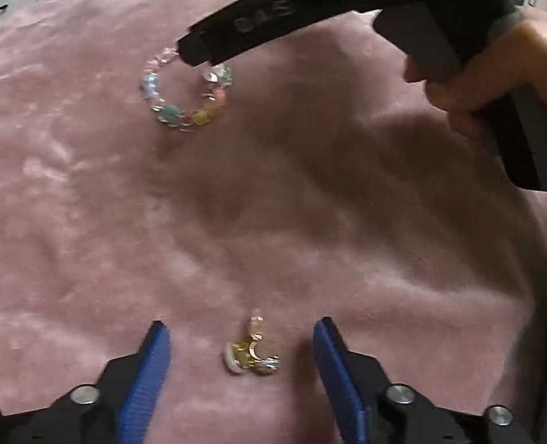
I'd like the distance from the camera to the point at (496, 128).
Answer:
Roughly 13.9 cm.
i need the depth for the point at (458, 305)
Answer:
It's roughly 13.7 cm from the lens.
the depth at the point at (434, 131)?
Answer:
Approximately 18.2 cm.
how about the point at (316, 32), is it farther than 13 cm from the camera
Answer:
yes
